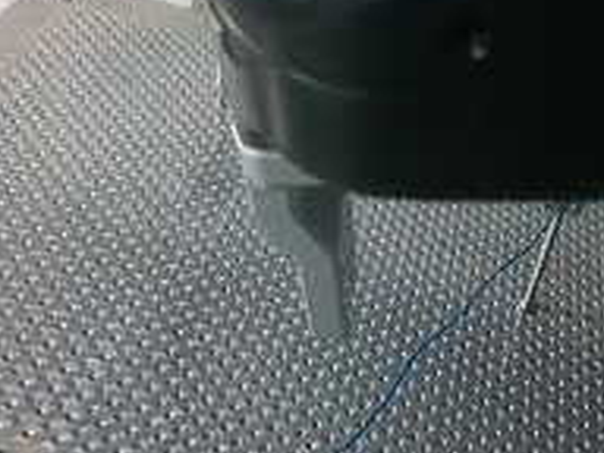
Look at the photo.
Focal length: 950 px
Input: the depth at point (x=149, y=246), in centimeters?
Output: It's 81.8 cm away.
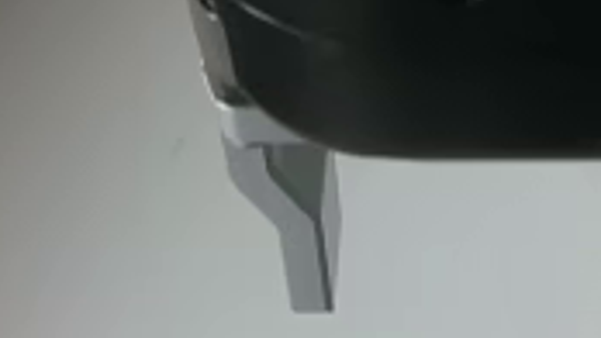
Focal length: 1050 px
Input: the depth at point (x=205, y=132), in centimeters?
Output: It's 143.6 cm away.
